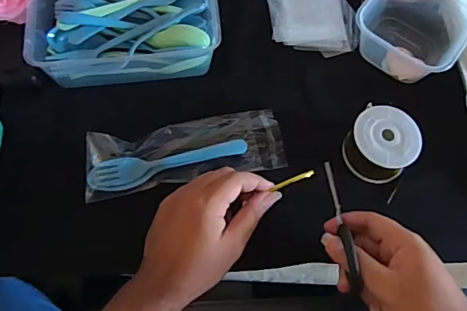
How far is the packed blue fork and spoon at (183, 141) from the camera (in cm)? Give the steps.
Opposite edges: (85, 169), (283, 142)
Real size parallel to the image plane ≈ 20.9 cm
Size in the image = √((283 − 85)² + (169 − 142)²) = 200 px
Focal length ≈ 440 px
Distance = focal length × real size ÷ size in the image = 440 × 20.9 ÷ 200 = 46.0 cm
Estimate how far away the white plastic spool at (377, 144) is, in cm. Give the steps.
Opposite edges: (342, 145), (422, 145)
Real size parallel to the image plane ≈ 8.4 cm
Size in the image = 422 − 342 = 80 px
Distance = focal length × real size ÷ size in the image = 440 × 8.4 ÷ 80 = 46.2 cm
